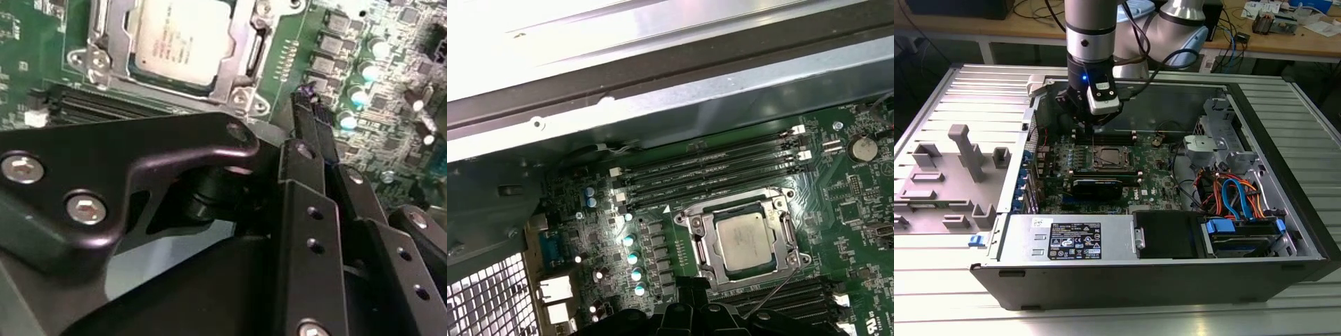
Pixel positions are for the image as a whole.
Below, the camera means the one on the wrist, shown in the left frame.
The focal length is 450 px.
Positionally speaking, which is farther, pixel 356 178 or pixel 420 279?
pixel 356 178

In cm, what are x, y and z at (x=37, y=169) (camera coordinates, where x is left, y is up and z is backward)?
(3.0, 0.0, -7.7)

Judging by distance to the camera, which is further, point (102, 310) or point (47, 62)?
point (47, 62)

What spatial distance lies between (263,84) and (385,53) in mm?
62

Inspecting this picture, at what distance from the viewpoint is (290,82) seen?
224mm

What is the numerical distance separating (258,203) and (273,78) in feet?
0.396

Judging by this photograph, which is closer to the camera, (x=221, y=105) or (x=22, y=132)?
(x=22, y=132)

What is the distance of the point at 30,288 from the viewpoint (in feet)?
0.232

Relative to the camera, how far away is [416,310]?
7.9 centimetres

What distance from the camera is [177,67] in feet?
0.708

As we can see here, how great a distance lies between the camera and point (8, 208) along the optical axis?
70 millimetres

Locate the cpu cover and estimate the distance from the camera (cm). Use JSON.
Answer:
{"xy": [113, 2], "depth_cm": 20.2}

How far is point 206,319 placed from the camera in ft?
0.233

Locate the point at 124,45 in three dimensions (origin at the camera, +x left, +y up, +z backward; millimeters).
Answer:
(46, 57, -212)

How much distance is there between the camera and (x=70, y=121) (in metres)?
0.240

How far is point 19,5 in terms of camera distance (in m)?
0.213
